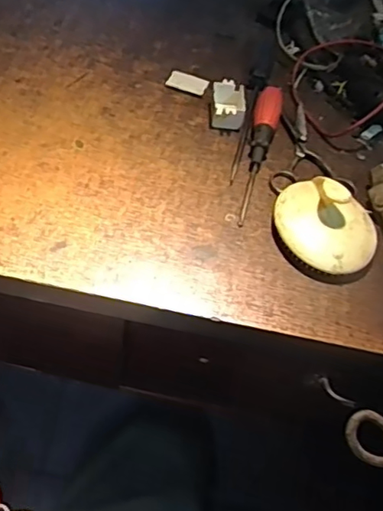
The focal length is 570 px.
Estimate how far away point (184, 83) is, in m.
0.570
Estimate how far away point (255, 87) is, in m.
0.546
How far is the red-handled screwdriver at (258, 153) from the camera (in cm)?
49.9
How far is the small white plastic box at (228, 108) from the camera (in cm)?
53.8
